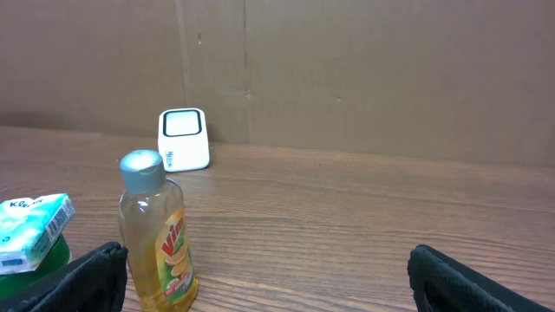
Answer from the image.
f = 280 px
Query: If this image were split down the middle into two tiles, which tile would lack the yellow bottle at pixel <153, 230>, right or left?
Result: right
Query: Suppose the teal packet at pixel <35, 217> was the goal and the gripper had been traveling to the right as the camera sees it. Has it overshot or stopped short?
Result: overshot
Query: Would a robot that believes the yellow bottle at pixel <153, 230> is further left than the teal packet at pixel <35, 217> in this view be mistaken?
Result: yes
